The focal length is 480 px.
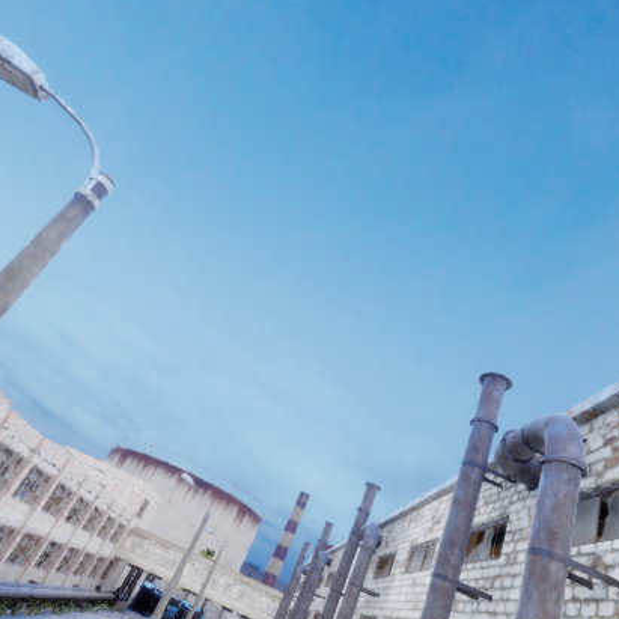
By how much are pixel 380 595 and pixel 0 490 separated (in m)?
21.3

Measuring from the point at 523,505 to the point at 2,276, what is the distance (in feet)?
34.8

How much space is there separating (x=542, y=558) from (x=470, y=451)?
5.07 metres

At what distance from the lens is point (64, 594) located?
3376 centimetres

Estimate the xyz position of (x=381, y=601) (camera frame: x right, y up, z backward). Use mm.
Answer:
(2778, -11264, -16999)

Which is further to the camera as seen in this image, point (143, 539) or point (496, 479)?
point (143, 539)

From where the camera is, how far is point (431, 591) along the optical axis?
9.75 m

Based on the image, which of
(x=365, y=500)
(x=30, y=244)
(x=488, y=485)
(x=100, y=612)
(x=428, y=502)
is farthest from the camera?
(x=100, y=612)

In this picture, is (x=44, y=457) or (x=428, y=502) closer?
(x=428, y=502)

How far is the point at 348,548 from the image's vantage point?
2214cm

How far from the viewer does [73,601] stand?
3826 centimetres

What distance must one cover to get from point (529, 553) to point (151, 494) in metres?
55.0

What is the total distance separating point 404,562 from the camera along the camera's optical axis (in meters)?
16.6

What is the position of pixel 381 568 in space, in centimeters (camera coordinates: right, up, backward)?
(328, -1180, -2025)

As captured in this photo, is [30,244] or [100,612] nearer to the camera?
[30,244]

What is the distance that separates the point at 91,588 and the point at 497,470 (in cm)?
4906

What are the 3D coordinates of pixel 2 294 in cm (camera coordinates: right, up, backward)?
(-313, 10, -510)

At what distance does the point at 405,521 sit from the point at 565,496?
13197 millimetres

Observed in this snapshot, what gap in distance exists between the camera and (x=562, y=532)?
674 centimetres

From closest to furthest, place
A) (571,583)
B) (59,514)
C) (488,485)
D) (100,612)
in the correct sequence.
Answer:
(571,583) → (488,485) → (59,514) → (100,612)

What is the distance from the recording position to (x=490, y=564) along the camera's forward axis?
34.1 feet

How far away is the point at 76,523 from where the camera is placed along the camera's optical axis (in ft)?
122

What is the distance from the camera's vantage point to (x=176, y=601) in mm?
55187
